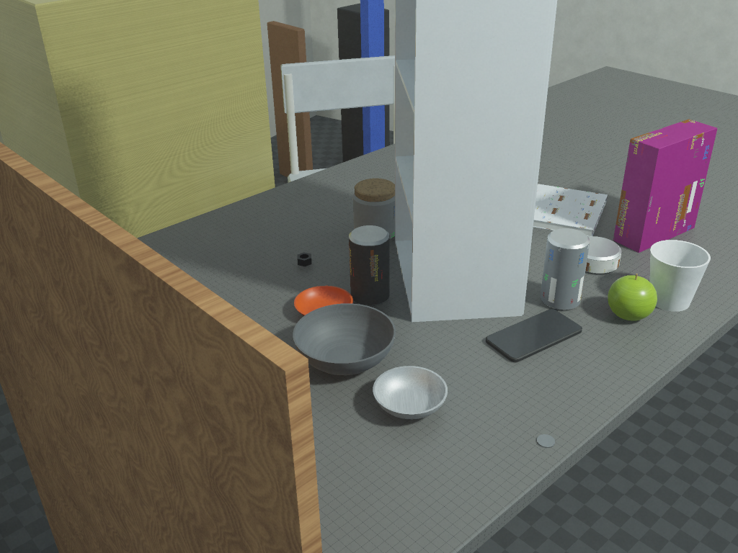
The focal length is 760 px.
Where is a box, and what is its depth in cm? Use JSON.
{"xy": [663, 183], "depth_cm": 135.1}
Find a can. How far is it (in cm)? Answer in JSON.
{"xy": [564, 268], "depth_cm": 120.1}
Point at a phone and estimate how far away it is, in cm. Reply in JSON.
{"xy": [533, 335], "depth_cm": 117.4}
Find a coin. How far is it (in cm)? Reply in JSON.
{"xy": [545, 441], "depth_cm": 98.5}
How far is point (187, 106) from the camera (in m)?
2.328
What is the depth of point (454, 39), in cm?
99.5
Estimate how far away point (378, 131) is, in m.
3.549
